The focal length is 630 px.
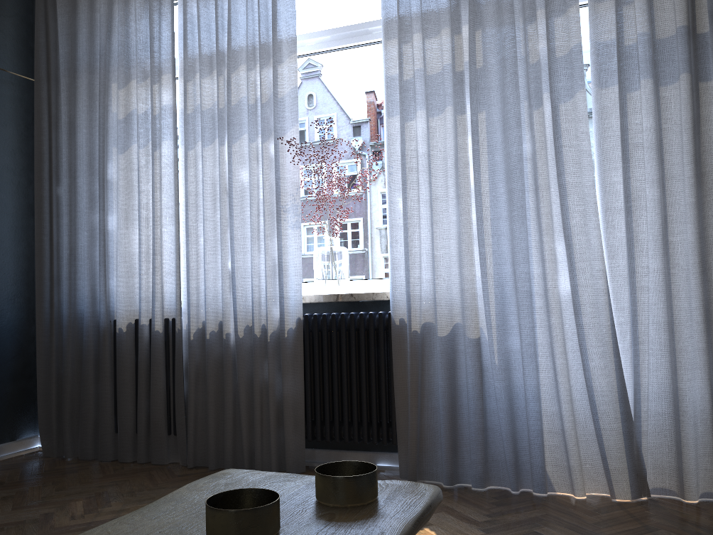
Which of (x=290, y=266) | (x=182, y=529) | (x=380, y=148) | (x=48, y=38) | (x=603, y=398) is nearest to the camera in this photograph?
(x=182, y=529)

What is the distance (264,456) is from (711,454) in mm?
1885

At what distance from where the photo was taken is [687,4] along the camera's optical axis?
2.48 meters

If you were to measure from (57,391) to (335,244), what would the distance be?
5.74 ft

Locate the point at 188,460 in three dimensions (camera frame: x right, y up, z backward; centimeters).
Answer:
(-82, -94, -307)

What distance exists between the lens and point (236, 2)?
3158 millimetres

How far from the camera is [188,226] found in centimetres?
314

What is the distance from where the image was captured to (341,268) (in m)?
3.10

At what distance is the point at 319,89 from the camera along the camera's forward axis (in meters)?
3.42

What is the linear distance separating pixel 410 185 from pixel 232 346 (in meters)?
1.15

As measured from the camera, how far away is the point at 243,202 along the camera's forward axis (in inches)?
121

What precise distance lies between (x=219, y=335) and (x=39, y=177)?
145 cm

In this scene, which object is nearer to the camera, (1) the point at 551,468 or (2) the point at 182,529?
(2) the point at 182,529

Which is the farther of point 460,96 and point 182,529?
point 460,96

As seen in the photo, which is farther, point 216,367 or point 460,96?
point 216,367

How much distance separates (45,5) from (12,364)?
2.03m

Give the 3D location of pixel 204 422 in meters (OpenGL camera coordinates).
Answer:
(-0.76, -0.77, -3.11)

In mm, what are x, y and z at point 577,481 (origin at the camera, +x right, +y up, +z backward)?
(859, -830, -2431)

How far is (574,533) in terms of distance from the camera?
2.06m

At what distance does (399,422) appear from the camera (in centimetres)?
278

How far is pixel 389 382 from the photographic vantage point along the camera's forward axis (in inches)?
114

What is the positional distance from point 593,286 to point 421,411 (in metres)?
0.89

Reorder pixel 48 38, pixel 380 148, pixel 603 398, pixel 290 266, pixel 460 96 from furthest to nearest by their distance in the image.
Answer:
pixel 48 38, pixel 380 148, pixel 290 266, pixel 460 96, pixel 603 398
